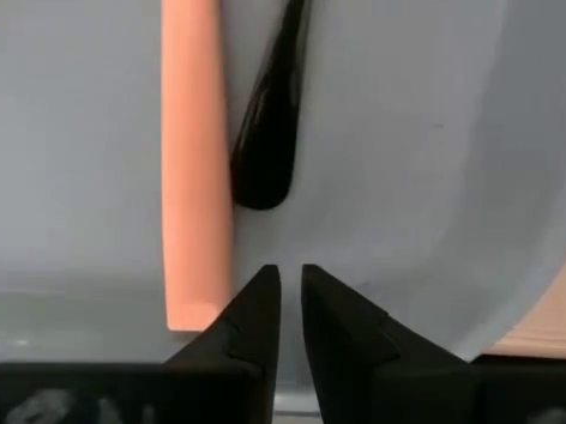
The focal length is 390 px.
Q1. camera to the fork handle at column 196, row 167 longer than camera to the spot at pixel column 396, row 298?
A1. nope

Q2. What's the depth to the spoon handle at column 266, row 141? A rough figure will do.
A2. around 10 cm

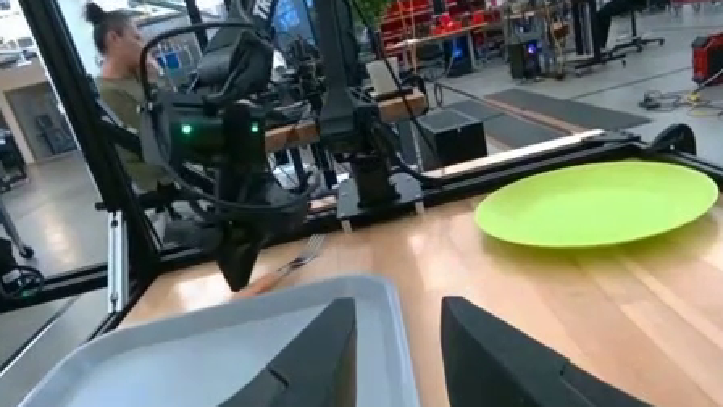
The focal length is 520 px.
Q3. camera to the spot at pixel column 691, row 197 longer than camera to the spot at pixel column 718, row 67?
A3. nope

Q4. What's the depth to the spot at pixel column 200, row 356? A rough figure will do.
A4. around 51 cm

